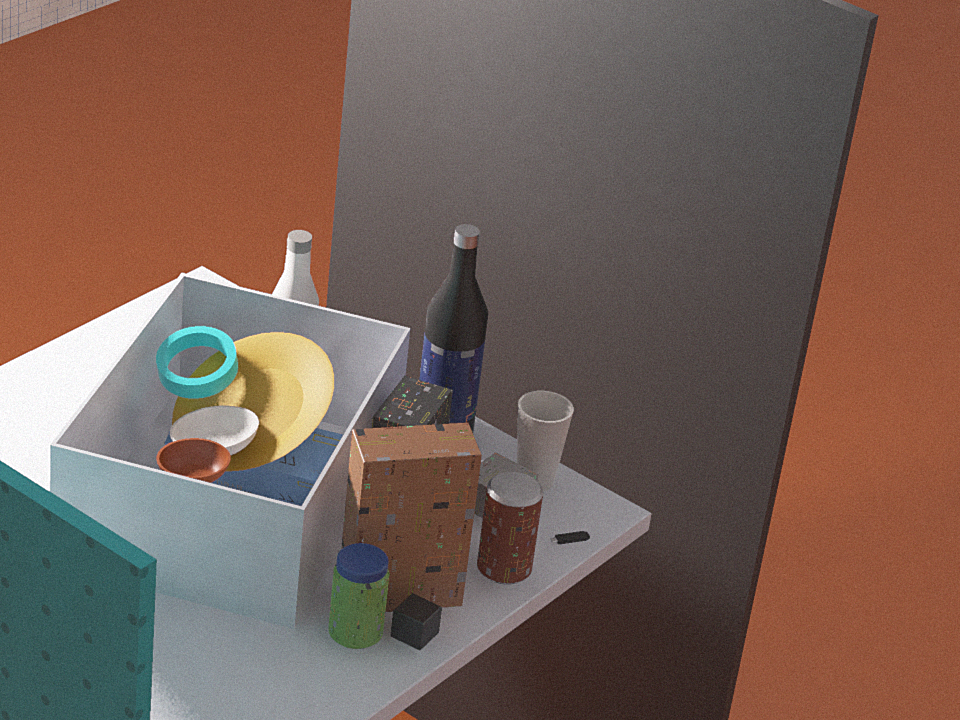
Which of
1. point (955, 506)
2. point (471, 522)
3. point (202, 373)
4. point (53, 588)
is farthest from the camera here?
point (955, 506)

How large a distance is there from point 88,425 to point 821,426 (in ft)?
7.390

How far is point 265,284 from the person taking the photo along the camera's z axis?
197.06 inches

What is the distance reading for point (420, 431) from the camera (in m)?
2.746

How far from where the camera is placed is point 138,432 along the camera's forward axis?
119.14 inches

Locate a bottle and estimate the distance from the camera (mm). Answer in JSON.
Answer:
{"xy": [457, 330], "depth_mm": 2996}

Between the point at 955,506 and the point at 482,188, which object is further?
the point at 955,506

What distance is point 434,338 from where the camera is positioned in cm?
301.6

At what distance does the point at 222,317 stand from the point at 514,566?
20.18 inches

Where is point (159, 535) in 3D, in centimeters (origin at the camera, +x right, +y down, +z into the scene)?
(-36.1, 19.8, 275.8)

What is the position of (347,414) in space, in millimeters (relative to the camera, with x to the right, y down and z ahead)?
(-168, 69, 3098)

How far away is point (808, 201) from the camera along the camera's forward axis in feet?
10.052

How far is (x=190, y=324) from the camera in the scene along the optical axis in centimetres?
309.2

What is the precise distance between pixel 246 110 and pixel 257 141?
147 mm

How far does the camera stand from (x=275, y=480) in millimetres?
2918

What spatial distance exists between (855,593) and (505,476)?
165.4cm

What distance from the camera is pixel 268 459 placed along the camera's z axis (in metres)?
2.852
